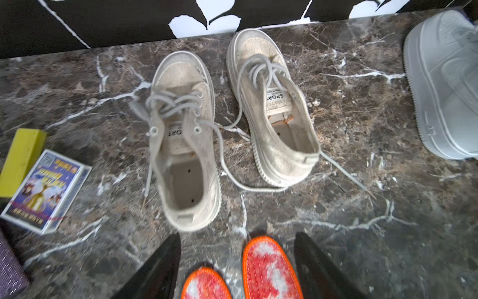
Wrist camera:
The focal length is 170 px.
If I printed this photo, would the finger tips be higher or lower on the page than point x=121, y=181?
lower
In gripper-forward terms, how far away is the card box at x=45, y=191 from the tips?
4.3 inches
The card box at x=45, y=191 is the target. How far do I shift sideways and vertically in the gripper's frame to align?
9.9 inches left and 2.5 inches down
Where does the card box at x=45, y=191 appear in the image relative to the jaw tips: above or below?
above
